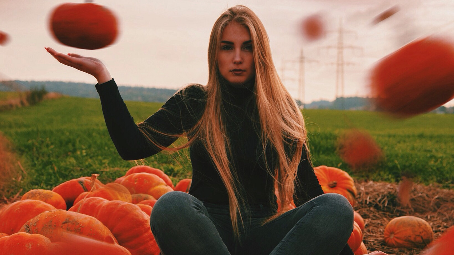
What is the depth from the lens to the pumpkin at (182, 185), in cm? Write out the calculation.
Edge pixels: (175, 186), (189, 188)
Real span parallel to the image plane ≈ 10.7 cm
Apparent span = sqrt((189 - 175)^2 + (188 - 186)^2) = 14 px
Focal length ≈ 410 px
Distance from the camera = focal length * real span / apparent span = 410 * 10.7 / 14 = 313.4 cm
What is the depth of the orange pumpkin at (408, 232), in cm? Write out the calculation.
Edge pixels: (383, 232), (432, 232)
Real span parallel to the image plane ≈ 30.6 cm
Apparent span = 432 - 383 = 49 px
Distance from the camera = focal length * real span / apparent span = 410 * 30.6 / 49 = 256.0 cm
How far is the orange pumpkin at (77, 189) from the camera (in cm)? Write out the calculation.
Edge pixels: (66, 207), (102, 183)
Real span parallel to the image plane ≈ 29.6 cm
Apparent span = sqrt((102 - 66)^2 + (207 - 183)^2) = 43 px
Distance from the camera = focal length * real span / apparent span = 410 * 29.6 / 43 = 282.2 cm
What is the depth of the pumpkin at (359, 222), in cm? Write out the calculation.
Edge pixels: (353, 212), (364, 227)
Real span parallel to the image plane ≈ 10.8 cm
Apparent span = sqrt((364 - 353)^2 + (227 - 212)^2) = 19 px
Distance from the camera = focal length * real span / apparent span = 410 * 10.8 / 19 = 233.1 cm
